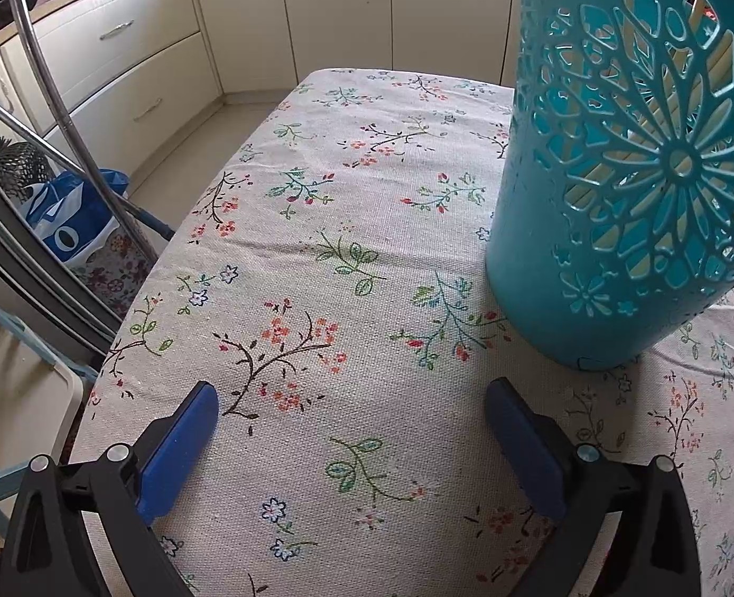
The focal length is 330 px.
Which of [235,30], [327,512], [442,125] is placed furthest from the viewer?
[235,30]

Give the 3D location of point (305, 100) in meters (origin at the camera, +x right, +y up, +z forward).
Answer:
(-0.051, 0.170, 0.238)

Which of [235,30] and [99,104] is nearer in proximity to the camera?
[99,104]

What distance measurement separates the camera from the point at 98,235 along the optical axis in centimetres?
42.2

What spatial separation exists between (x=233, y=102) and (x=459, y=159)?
1389 mm

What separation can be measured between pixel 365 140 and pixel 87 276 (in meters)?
0.56

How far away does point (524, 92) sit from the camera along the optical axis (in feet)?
0.24

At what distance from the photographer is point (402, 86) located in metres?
0.25

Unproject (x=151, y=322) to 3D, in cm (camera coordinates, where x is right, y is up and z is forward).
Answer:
(-10.0, -1.2, 12.8)

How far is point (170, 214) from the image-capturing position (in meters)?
0.82

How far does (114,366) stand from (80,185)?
0.45m

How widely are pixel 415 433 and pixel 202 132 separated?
4.476 ft

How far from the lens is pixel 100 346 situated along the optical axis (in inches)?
15.27

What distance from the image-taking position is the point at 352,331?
128mm

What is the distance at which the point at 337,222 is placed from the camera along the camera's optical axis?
0.16m

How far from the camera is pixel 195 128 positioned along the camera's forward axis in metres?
1.05

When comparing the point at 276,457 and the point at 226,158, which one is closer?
the point at 276,457

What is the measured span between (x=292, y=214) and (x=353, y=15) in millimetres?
1055

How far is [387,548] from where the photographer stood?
0.08m

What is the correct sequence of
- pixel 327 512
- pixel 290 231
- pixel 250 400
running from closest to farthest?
1. pixel 327 512
2. pixel 250 400
3. pixel 290 231

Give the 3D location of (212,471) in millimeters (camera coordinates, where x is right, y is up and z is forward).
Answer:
(-55, -63, 96)

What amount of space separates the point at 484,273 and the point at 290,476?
4.62 inches

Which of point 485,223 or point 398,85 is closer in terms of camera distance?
point 485,223
